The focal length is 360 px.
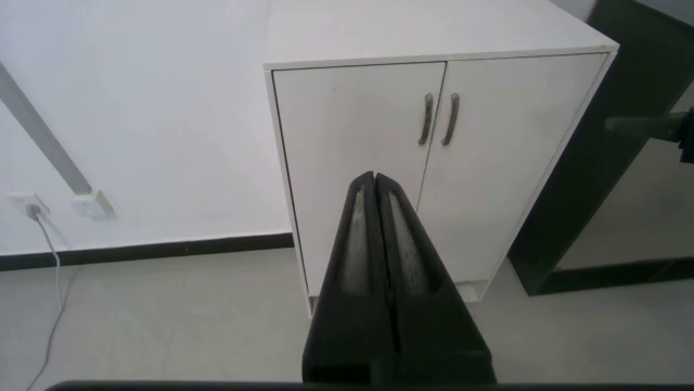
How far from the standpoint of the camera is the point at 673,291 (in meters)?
1.156

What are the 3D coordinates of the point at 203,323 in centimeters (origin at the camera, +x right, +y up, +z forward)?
(-41.6, -35.7, 103.5)

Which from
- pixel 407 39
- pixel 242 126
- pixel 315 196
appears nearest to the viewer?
pixel 407 39

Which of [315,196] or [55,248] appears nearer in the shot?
[315,196]

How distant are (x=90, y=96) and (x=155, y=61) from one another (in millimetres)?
175

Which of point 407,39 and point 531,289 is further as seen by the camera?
point 531,289

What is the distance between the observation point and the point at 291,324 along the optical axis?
1.037 meters

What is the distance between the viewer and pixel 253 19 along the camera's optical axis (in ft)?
2.285

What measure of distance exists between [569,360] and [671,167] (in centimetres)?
58.0

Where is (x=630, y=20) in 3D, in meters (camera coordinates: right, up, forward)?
(0.532, 0.337, 0.672)

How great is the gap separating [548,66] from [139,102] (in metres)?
0.803

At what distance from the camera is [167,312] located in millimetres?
1053

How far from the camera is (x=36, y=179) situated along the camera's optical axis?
0.908 meters

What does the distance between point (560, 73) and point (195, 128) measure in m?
0.748

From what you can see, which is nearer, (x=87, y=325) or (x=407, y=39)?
(x=407, y=39)

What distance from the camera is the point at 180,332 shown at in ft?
3.334

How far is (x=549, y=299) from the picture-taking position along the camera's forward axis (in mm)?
1124

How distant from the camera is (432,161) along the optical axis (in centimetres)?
63.7

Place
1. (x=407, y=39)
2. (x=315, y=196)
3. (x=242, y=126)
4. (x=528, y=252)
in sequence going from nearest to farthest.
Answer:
(x=407, y=39) → (x=315, y=196) → (x=242, y=126) → (x=528, y=252)

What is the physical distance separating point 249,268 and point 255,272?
0.074 feet

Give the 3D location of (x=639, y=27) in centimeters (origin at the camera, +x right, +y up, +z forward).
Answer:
(53.7, 31.6, 65.8)

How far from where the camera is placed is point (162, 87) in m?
0.774

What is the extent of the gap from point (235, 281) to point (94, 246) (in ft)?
1.475
